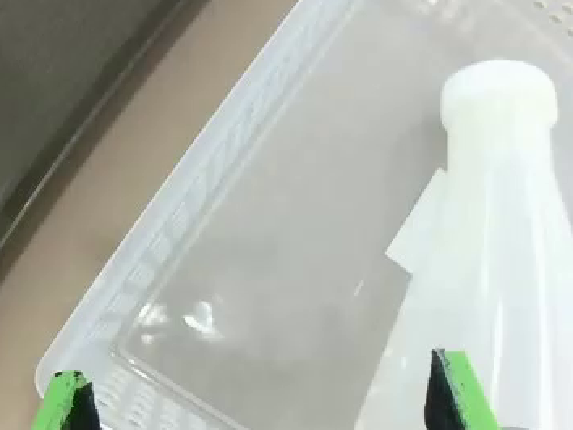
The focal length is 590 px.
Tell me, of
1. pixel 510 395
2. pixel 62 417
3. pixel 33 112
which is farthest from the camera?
pixel 33 112

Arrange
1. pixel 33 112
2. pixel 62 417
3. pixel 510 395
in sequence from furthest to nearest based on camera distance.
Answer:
1. pixel 33 112
2. pixel 510 395
3. pixel 62 417

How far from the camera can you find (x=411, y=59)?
10.89 inches

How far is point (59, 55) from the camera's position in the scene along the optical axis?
244mm

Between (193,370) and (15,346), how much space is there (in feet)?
0.256

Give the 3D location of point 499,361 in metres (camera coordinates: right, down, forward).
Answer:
(0.075, 0.051, 0.193)

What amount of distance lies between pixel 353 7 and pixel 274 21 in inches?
1.59

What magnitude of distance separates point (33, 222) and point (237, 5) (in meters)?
0.136

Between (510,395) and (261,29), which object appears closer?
(510,395)

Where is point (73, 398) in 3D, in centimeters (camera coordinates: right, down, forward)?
(-4.6, 4.0, 11.8)

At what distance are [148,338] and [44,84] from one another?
0.121 meters

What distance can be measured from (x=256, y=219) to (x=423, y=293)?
0.260 feet

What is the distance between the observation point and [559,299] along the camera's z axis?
8.15 inches

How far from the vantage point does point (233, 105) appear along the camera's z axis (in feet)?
0.598

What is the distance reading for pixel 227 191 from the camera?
9.91 inches

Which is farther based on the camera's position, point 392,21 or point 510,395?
point 392,21

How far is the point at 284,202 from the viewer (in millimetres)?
256

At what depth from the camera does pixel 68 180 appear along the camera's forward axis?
0.789ft

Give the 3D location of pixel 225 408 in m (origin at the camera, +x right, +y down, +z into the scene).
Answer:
(-0.026, 0.083, 0.241)

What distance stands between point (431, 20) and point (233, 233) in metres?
0.147

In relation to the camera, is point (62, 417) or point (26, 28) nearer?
point (62, 417)

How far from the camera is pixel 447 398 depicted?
11.9cm

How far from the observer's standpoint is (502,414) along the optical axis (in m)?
0.186
